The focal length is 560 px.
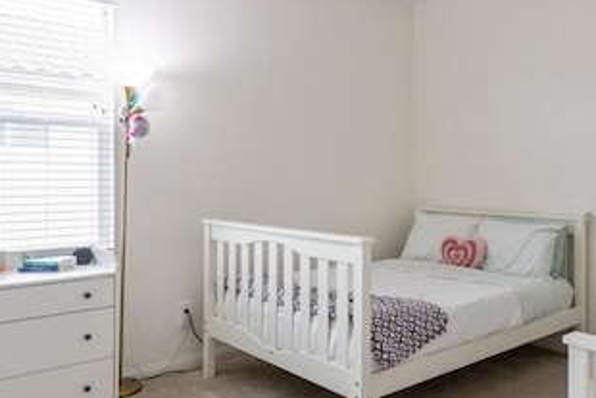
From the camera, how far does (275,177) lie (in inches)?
136

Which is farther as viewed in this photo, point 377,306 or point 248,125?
point 248,125

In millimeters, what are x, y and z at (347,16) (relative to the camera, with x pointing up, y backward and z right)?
(1208, -3700, 339)

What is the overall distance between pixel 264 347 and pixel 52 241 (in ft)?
3.64

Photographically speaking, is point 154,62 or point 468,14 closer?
point 154,62

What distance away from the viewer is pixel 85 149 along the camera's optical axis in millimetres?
2931

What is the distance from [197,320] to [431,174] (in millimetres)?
1844

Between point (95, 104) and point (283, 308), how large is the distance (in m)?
1.37

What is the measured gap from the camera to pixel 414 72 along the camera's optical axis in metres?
4.04

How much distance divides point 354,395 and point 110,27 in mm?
2100

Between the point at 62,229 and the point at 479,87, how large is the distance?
2.53 m

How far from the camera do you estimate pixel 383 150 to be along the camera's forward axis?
153 inches

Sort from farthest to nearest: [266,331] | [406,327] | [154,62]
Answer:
[154,62], [266,331], [406,327]

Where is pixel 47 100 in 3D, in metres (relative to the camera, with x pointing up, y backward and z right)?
(0.46, -2.83, -1.12)

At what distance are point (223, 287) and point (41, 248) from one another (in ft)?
2.71

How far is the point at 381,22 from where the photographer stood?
152 inches

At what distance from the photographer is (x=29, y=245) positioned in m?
2.79

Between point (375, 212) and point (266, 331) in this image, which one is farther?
point (375, 212)

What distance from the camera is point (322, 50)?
11.8 ft

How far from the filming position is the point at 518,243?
3033 mm

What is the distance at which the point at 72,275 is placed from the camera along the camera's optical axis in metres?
2.48

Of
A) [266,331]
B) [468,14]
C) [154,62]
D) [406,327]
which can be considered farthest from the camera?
[468,14]

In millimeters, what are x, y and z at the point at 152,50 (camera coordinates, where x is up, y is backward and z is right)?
(759, -3040, -713)
